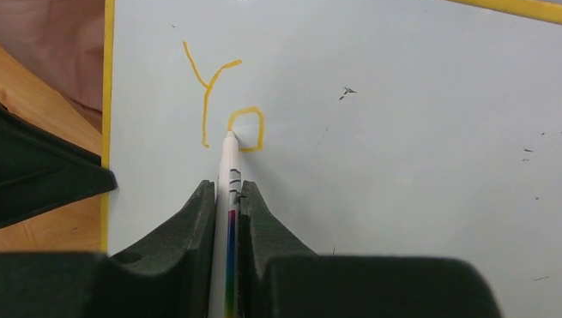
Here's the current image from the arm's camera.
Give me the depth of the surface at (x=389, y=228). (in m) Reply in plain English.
From the lens, the surface at (x=389, y=228) is about 0.179 m away.
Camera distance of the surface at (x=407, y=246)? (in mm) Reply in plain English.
The camera sees the surface at (x=407, y=246) at a depth of 180 mm.
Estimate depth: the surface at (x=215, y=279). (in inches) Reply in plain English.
The distance between the lens and the surface at (x=215, y=279) is 4.3 in.
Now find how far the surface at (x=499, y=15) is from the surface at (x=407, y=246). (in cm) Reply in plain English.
The Euclidean distance from the surface at (x=407, y=246) to the surface at (x=499, y=15) measures 10.4 cm.
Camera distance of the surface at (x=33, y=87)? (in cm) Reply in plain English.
From where the picture was taken, the surface at (x=33, y=87) is about 43.7 cm away.
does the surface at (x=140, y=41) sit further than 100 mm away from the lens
Yes.
